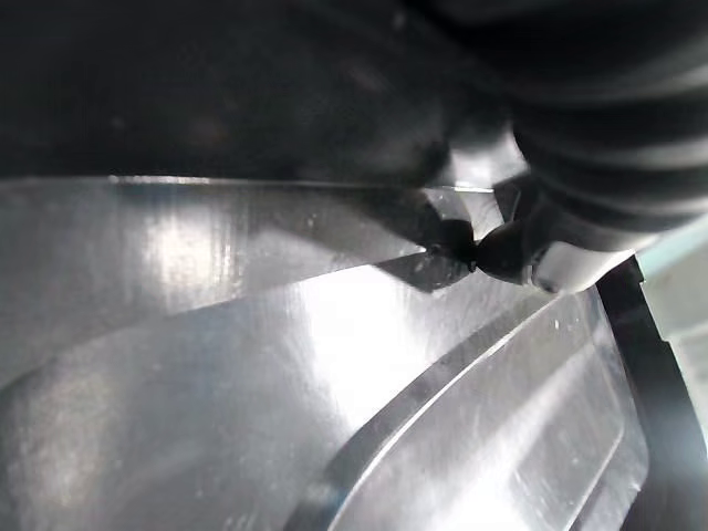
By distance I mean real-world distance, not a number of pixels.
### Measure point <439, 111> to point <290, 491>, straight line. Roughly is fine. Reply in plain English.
About 3 inches, straight-line.

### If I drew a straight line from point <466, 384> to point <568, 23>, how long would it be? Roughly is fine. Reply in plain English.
Roughly 3 inches.

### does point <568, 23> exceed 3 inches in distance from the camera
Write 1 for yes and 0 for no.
0

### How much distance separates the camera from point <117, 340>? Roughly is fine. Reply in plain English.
I'd say 2 inches.

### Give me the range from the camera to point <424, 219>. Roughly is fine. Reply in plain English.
Estimated at 4 inches.

